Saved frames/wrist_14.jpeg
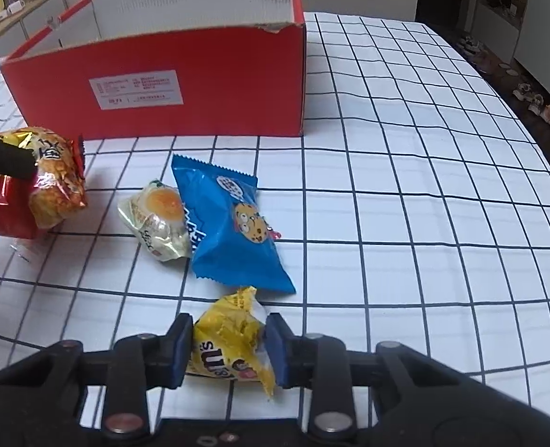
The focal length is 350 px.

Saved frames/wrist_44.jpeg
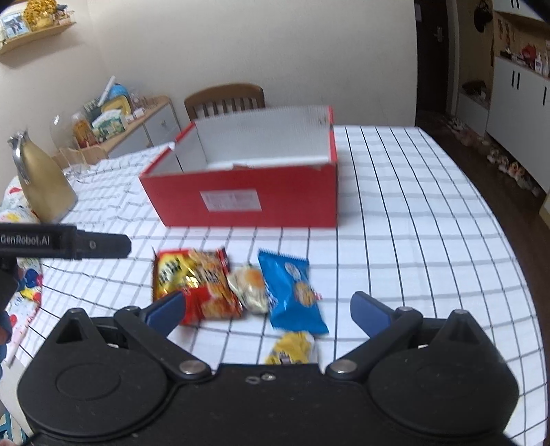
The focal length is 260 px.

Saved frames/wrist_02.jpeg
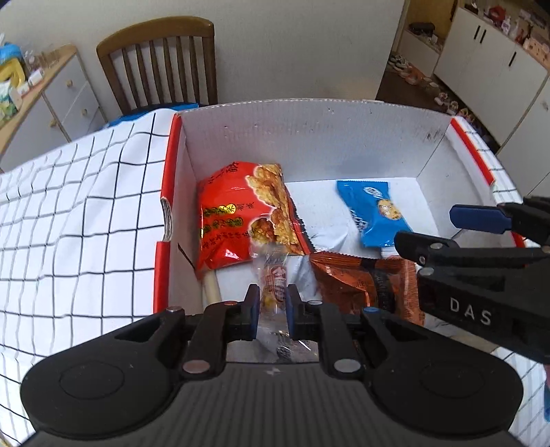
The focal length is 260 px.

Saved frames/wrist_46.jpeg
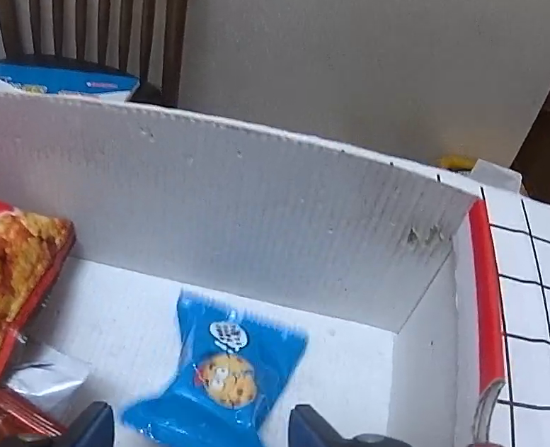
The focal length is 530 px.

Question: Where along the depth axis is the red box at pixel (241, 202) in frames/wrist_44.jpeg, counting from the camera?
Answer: The depth is 0.343 m.

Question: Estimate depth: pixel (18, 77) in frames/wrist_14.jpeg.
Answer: Somewhere near 0.246 m.

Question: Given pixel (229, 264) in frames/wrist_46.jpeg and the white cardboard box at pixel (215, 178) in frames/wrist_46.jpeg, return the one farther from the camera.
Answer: Looks like pixel (229, 264) in frames/wrist_46.jpeg.

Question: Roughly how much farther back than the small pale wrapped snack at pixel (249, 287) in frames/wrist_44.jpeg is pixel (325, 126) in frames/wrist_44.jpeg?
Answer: Pixel (325, 126) in frames/wrist_44.jpeg sits 0.178 m further back.

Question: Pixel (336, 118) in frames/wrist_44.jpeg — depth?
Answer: It's 1.198 m away.

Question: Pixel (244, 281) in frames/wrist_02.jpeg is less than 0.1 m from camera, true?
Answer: no

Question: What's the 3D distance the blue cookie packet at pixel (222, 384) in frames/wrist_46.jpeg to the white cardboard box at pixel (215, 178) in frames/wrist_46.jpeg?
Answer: Roughly 0.091 m.

